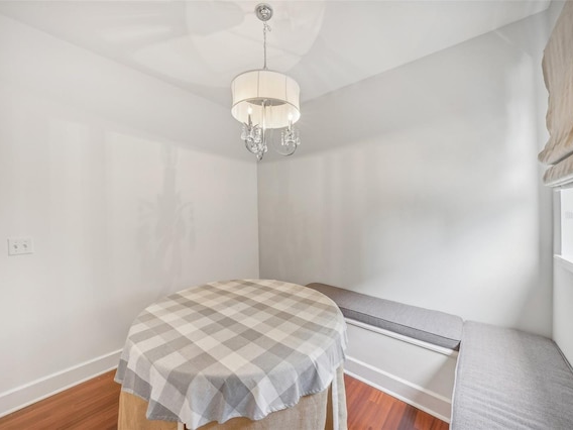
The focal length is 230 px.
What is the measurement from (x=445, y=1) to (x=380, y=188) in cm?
126

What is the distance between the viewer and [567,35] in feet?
3.40

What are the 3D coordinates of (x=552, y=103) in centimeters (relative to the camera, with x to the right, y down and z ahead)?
(135, -57, 121)

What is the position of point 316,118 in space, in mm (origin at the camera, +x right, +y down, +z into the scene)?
(309, -1037, 2456)

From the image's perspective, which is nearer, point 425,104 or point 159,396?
point 159,396

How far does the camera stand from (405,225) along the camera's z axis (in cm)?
197

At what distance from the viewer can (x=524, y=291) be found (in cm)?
156

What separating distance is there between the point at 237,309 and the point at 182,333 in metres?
0.34

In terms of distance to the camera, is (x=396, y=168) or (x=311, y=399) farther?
(x=396, y=168)

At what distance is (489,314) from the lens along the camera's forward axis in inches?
65.0

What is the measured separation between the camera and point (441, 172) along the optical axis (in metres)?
1.82

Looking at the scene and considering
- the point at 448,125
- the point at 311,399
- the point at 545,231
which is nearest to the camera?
the point at 311,399

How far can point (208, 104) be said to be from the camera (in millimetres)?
2496

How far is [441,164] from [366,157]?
23.4 inches

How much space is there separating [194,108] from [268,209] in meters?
1.44

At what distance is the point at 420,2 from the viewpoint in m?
1.42

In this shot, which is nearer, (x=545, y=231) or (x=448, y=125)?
(x=545, y=231)

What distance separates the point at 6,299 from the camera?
4.58 ft

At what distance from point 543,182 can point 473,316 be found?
3.26 ft

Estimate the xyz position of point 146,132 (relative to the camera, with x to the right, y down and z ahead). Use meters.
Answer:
(-1.30, -0.76, 2.05)

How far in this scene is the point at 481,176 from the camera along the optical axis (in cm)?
167

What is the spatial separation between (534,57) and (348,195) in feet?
4.86

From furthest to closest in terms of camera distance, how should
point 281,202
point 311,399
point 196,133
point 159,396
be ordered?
point 281,202 → point 196,133 → point 311,399 → point 159,396
